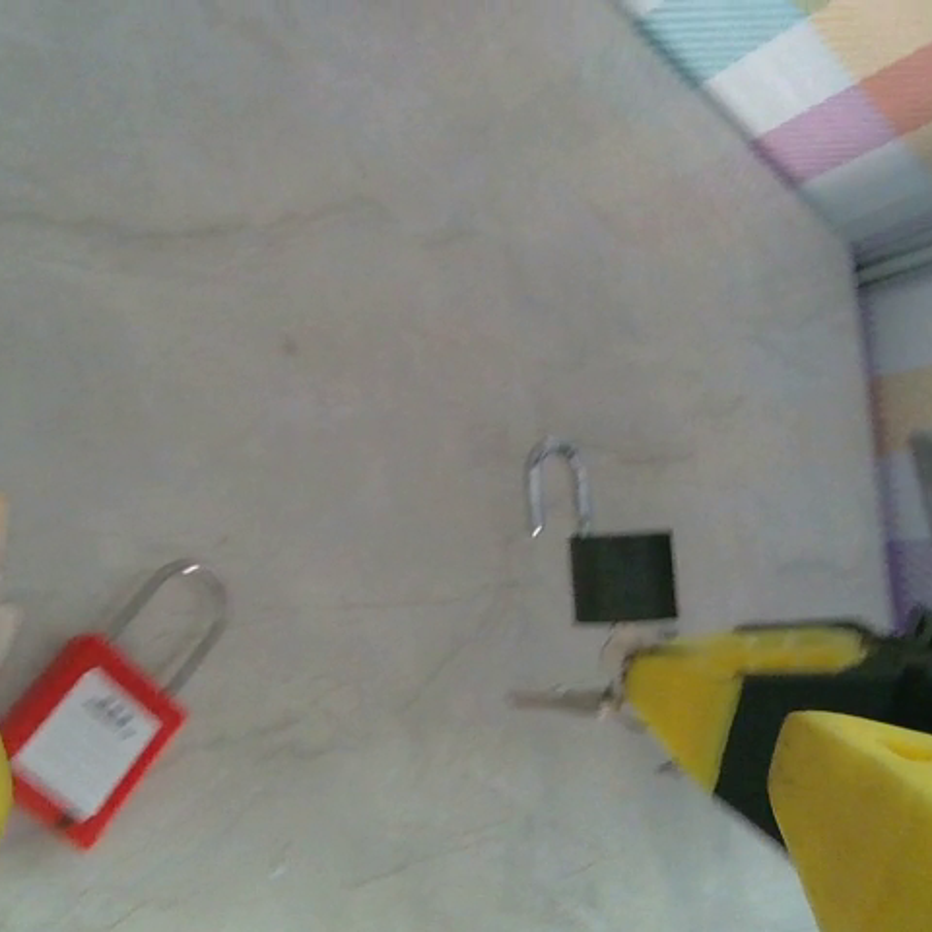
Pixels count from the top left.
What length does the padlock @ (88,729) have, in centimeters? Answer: Best guess, 9.0 centimeters.
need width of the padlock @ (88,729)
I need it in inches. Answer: Probably around 1.6 inches.
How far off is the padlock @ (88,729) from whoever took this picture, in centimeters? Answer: It's 20.8 centimeters away.
